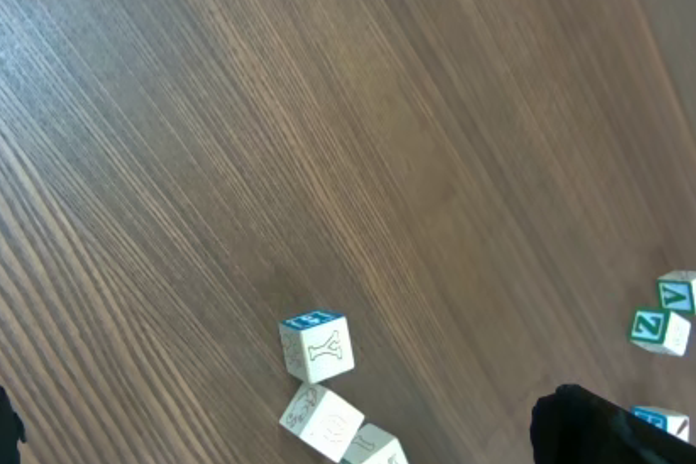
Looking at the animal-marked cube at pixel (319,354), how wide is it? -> approx. 37 mm
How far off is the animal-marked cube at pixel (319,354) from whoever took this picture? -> approx. 298 mm
